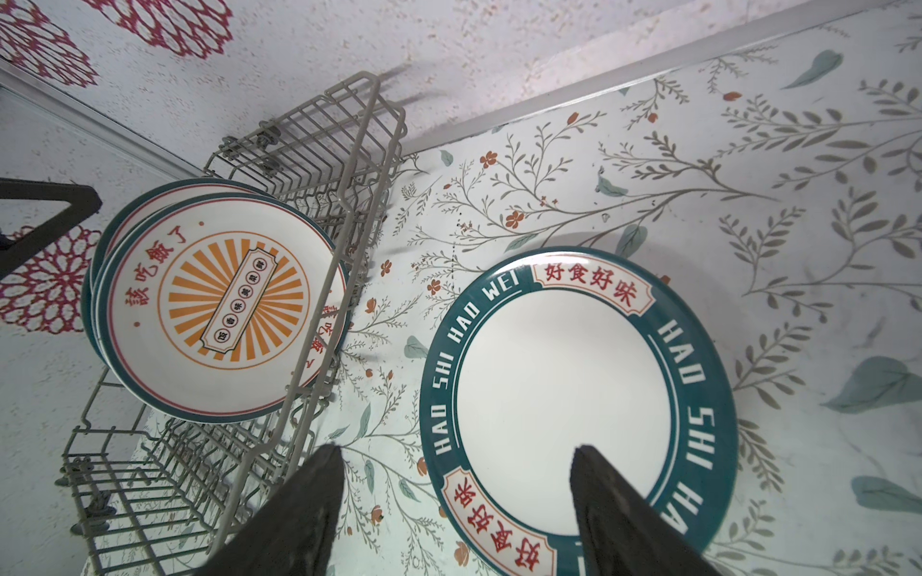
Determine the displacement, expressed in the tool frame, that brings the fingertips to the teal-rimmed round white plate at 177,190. left 22.4 cm, then up 3.1 cm, then forward 20.5 cm
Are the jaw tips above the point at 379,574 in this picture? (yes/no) yes
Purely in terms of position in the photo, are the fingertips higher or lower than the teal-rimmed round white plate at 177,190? lower
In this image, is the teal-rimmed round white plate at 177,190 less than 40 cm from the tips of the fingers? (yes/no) yes
